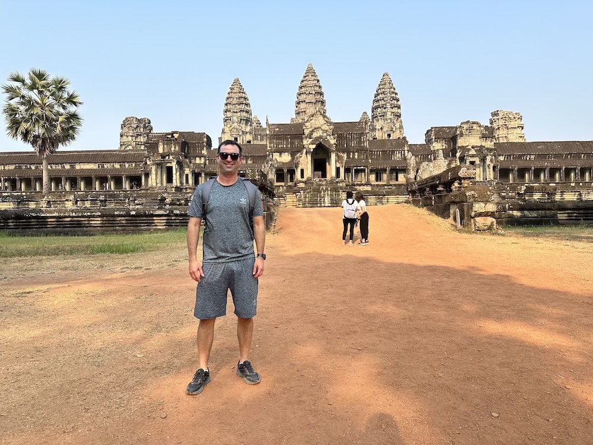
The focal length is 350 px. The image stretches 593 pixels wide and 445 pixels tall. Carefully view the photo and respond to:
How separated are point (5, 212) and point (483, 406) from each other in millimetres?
19082

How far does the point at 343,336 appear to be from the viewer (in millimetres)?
3566

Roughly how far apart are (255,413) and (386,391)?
0.96m

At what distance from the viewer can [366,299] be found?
4875mm

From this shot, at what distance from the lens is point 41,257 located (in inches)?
349

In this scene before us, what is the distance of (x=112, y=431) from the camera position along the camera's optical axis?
212cm

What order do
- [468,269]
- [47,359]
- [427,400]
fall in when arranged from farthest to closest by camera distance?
1. [468,269]
2. [47,359]
3. [427,400]

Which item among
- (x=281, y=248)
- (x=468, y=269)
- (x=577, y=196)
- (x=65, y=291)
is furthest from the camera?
(x=577, y=196)

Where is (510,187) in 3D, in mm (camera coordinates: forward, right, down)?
(34906, 21441, -3539)

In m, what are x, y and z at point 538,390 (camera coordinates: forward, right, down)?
(2.49, 1.73, 1.20)

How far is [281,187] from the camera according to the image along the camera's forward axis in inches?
1244

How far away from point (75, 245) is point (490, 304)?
11627 millimetres

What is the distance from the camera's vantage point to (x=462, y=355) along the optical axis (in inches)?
121

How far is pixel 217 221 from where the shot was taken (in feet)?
8.77

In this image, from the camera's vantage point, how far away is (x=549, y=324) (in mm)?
3754

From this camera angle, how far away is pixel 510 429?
210cm

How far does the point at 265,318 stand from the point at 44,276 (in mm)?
5077

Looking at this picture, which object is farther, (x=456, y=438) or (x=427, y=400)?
(x=427, y=400)

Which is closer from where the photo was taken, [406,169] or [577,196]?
[577,196]

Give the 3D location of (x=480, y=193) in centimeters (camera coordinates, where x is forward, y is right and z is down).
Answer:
(1233, 652, -104)

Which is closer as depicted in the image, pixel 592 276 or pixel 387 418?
pixel 387 418

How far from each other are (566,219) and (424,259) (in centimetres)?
1205

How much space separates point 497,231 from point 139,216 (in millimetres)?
14381
